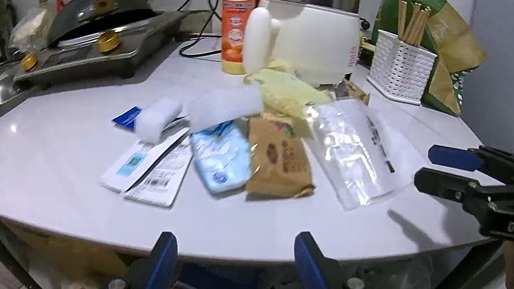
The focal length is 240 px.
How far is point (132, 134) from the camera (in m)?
0.263
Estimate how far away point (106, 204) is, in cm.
19.2
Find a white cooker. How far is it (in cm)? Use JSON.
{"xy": [313, 36], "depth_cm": 28.7}
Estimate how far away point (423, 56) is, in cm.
29.1
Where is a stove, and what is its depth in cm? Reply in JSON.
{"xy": [100, 47], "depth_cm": 30.7}
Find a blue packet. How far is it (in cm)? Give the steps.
Pixel: (222, 158)
Edges: (195, 168), (250, 148)
Apparent size = √((250 - 195)² + (168 - 148)²) = 59 px
Actual size ≈ 5.1 cm
Distance = focal length × actual size / apparent size = 240 × 5.1 / 59 = 20.7 cm
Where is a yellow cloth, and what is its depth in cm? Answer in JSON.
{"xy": [285, 89], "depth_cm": 26.3}
